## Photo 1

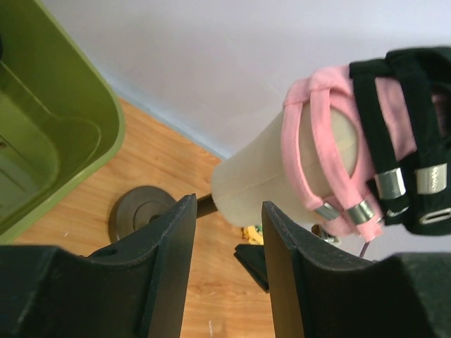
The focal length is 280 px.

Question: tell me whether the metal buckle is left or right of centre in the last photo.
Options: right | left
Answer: right

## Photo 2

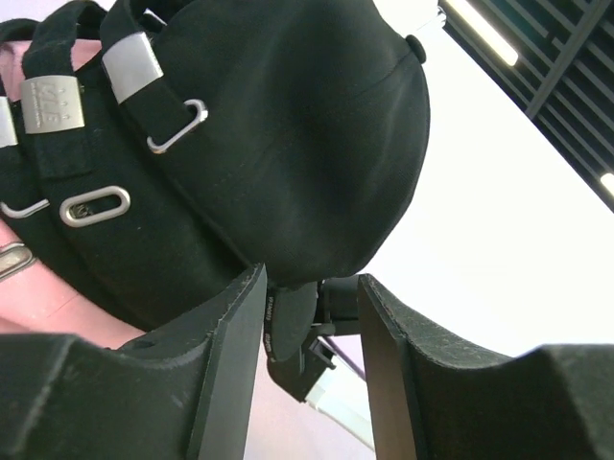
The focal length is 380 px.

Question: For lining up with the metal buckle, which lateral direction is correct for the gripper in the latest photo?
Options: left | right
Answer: left

